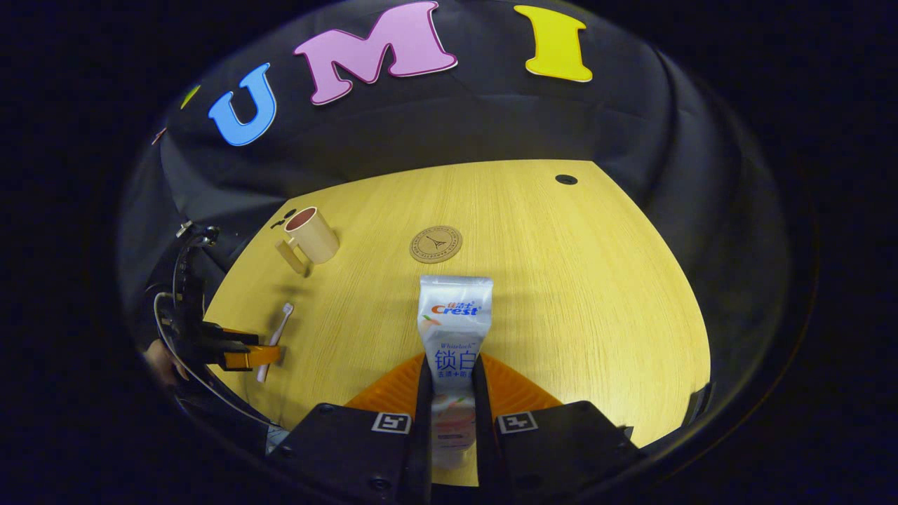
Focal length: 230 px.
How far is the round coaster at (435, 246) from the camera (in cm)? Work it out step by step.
True span ≈ 9.0 cm
Edge pixels: (410, 244), (461, 244)
Apparent span = 461 - 410 = 51 px
Distance from the camera = focal length · true span / apparent span = 230 · 9.0 / 51 = 40.6 cm
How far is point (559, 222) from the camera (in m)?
0.38
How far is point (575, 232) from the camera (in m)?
0.35
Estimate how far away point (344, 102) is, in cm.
38.8
